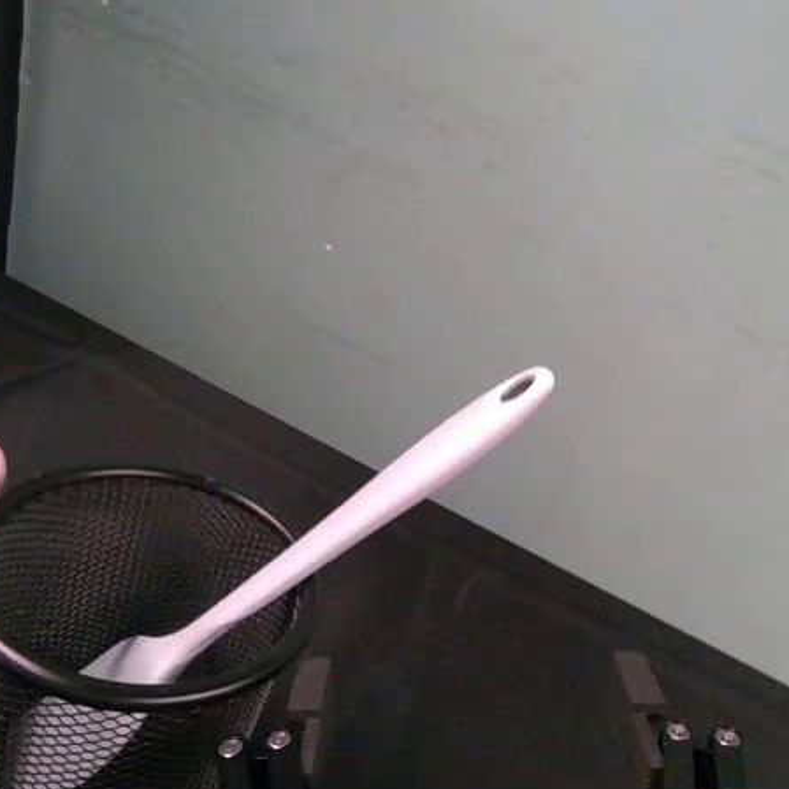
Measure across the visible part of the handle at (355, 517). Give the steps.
Real span ≈ 13.1 cm
Edge pixels: (184, 644), (550, 375)
Span in the image = √((550 − 184)² + (644 − 375)²) = 454 px
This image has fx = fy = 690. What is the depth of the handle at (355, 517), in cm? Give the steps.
Depth = focal length × real span / span in the image = 690 × 13.1 / 454 = 19.9 cm
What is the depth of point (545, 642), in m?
0.373
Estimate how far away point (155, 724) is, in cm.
15.6
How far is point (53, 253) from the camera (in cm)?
86.6
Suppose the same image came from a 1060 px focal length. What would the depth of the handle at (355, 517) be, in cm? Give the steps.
Depth = focal length × real span / span in the image = 1060 × 13.1 / 454 = 30.6 cm
